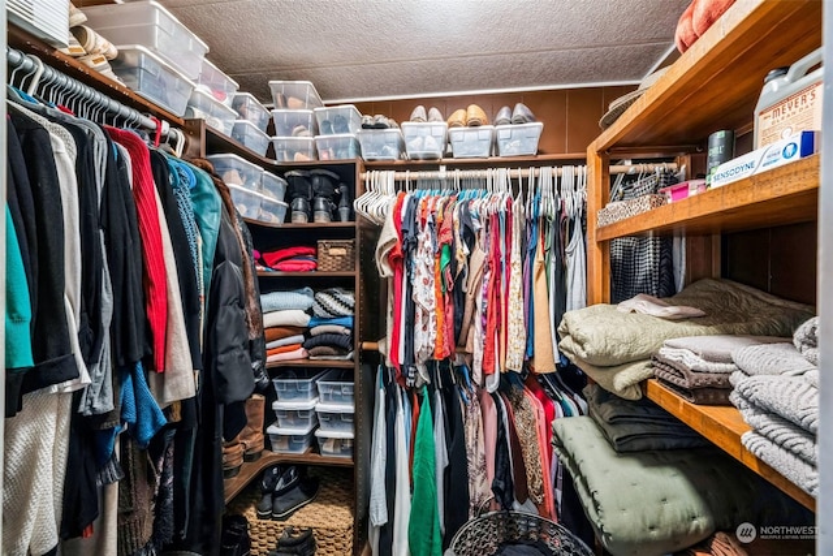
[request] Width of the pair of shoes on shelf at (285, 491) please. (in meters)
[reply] 0.22
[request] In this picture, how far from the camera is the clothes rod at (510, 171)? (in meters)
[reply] 1.97
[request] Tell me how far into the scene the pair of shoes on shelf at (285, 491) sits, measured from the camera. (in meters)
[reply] 1.97
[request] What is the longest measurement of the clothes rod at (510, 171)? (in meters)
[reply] 1.37
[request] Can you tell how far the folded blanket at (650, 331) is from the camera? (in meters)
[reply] 1.05
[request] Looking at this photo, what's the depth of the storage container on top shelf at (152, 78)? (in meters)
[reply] 1.45
